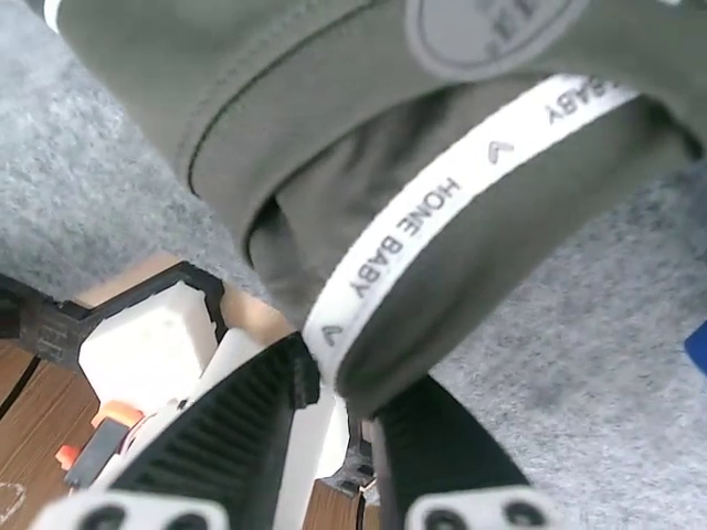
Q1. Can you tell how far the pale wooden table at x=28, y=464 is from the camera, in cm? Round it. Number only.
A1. 29

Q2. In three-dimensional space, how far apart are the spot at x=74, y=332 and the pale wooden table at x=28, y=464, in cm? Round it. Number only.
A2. 14

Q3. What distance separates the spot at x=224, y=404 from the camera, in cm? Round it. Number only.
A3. 10

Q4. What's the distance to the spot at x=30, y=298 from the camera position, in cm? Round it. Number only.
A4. 19

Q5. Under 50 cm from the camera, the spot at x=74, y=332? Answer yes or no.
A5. Yes.

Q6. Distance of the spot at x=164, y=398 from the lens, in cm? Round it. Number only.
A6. 19

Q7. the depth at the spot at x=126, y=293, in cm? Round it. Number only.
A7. 18

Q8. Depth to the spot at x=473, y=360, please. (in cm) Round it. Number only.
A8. 17

